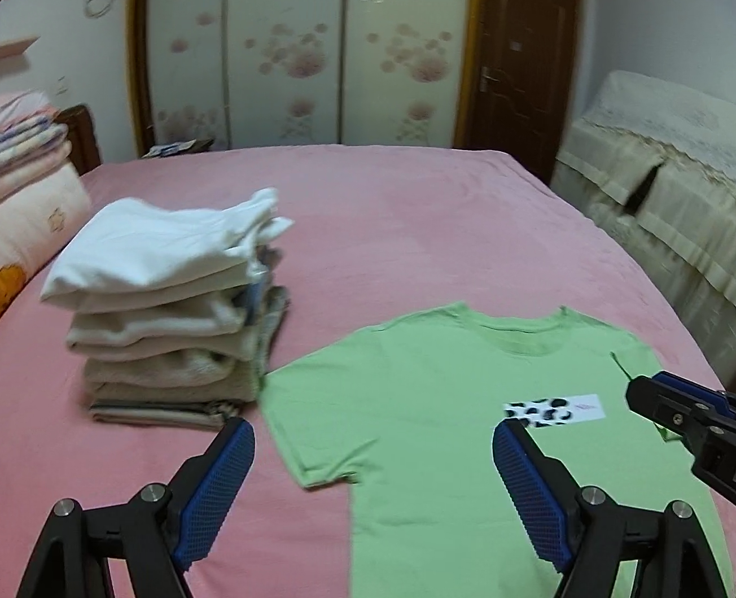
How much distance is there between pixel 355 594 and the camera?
0.202 m

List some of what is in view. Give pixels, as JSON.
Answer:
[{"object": "pink pillow", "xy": [18, 235]}]

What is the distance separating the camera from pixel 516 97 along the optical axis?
7.109ft

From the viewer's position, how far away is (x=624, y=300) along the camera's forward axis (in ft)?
1.702

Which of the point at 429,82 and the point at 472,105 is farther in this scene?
the point at 472,105

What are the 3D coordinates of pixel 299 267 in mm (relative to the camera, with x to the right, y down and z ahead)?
(-114, -53, 579)

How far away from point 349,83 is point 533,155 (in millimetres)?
1626

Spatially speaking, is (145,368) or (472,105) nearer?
(145,368)

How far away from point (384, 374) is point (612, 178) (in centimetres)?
143.1

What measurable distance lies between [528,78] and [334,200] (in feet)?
7.555

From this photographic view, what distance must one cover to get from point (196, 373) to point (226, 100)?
2003 millimetres

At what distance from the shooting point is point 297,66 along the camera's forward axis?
1.614m

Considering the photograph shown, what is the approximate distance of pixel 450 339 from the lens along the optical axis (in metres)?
0.436

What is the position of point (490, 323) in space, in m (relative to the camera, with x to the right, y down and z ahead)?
(0.169, 0.032, 0.461)

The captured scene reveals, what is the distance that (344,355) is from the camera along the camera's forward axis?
0.414 m

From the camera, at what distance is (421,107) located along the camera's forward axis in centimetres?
177.7

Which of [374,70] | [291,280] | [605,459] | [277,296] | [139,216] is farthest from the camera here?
[374,70]

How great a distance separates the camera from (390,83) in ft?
5.561
